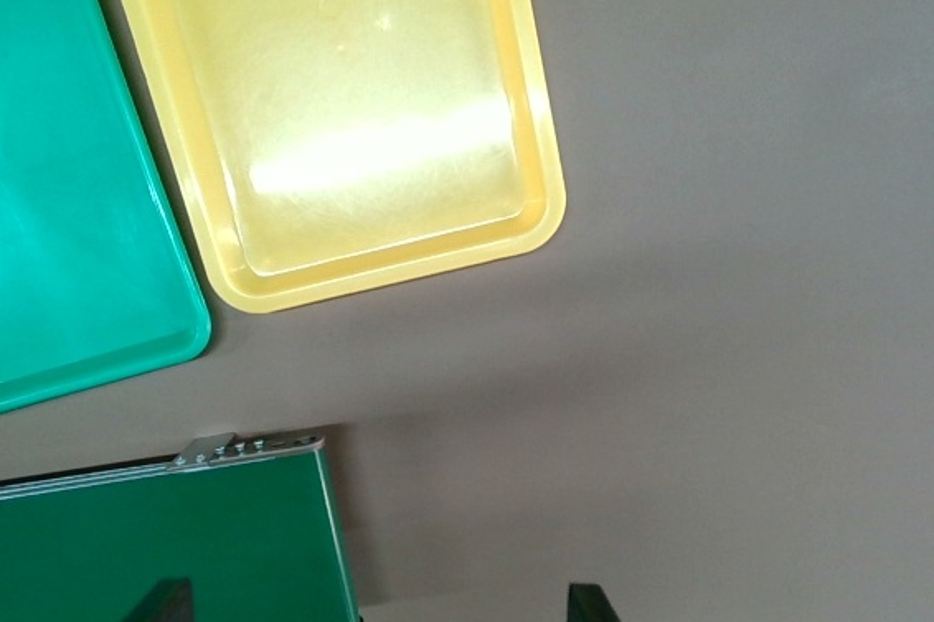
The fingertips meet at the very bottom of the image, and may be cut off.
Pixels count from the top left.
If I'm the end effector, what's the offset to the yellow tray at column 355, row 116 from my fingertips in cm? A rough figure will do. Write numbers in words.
four centimetres to the left; twenty centimetres up; thirty-three centimetres forward
